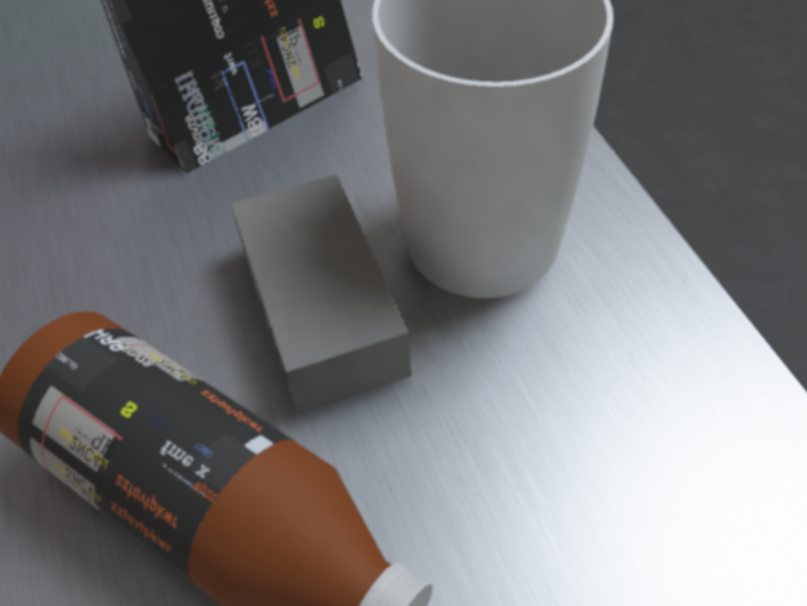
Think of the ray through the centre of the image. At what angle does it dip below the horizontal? 53°.
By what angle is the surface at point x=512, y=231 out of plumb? 4°.
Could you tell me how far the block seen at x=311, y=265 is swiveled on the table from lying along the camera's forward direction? 17°.
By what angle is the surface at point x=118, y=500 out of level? 60°.
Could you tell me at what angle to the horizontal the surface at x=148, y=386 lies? 18°.
